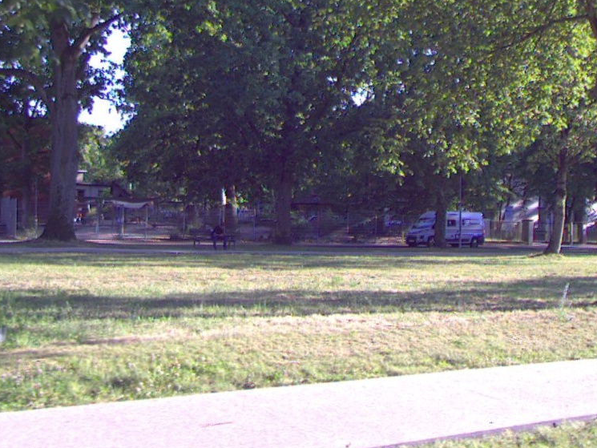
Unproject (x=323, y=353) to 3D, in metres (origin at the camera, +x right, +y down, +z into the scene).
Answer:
(0.22, 1.16, 7.35)

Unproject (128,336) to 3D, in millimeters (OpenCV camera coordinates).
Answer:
(-1616, 1025, 7446)

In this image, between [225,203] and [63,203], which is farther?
[225,203]

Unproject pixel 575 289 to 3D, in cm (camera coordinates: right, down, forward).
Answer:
(489, 111, 1412)

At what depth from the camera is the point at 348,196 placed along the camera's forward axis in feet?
212

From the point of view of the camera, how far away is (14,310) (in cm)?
857

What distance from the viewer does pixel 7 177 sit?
5024cm

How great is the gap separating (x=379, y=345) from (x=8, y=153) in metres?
49.1

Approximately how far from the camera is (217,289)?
11.7 meters

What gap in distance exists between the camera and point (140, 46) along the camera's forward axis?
41.0 m

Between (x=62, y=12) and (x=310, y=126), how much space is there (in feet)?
81.5

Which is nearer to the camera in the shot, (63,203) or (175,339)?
(175,339)

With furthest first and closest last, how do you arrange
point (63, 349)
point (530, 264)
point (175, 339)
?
point (530, 264) > point (175, 339) > point (63, 349)

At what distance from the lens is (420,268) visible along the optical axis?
18.9 meters

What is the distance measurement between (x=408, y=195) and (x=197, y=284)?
51.6 metres

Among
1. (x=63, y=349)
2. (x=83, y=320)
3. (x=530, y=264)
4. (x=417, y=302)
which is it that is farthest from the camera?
(x=530, y=264)

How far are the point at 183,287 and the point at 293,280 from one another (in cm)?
277

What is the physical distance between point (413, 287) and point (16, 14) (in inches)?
315

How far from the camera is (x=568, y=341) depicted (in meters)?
8.98

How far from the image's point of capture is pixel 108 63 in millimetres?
32419

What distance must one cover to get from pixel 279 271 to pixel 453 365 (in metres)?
9.16

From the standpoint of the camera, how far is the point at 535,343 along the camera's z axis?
28.3 feet

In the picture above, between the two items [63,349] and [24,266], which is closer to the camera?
[63,349]
